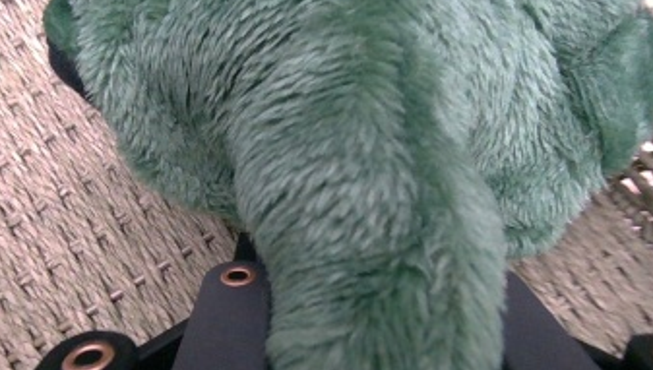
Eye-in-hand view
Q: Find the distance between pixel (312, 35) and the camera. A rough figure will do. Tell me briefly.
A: Looks like 7 cm.
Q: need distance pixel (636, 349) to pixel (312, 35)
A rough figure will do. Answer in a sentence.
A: It's about 7 cm.
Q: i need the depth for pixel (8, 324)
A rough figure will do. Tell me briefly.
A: Around 16 cm.
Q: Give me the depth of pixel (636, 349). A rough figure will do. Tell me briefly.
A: 7 cm from the camera.
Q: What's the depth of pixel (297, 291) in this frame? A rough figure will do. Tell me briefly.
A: Roughly 6 cm.
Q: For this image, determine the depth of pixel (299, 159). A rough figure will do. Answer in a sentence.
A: Pixel (299, 159) sits about 6 cm away.
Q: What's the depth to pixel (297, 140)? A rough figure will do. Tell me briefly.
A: Estimated at 7 cm.
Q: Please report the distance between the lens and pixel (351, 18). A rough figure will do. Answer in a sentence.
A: The camera is 7 cm from pixel (351, 18).
